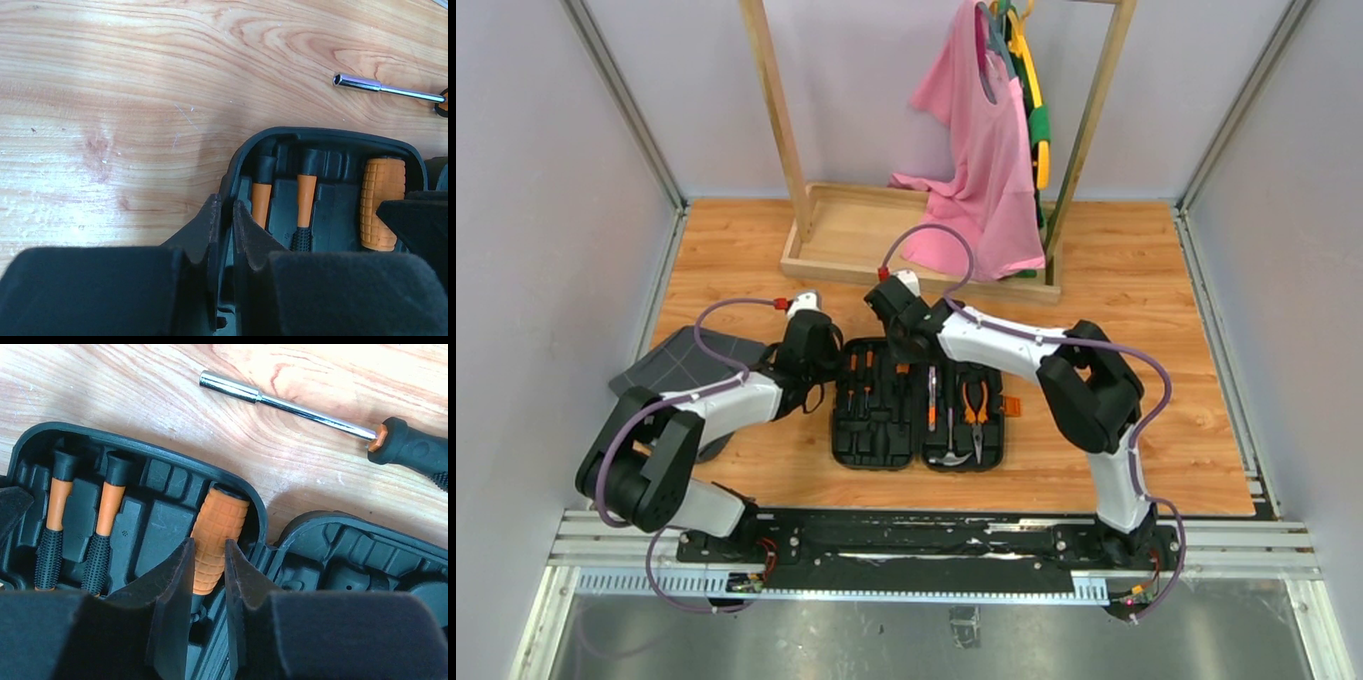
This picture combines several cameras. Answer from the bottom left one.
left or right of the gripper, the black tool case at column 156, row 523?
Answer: Left
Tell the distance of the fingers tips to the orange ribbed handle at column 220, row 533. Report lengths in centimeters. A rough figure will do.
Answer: About 1 cm
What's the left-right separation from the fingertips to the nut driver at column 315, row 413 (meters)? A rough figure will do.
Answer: 0.06 m right
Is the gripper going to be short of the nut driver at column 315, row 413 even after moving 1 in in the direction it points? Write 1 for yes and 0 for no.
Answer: 1
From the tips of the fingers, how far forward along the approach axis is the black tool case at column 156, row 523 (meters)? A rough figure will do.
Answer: About 0.02 m
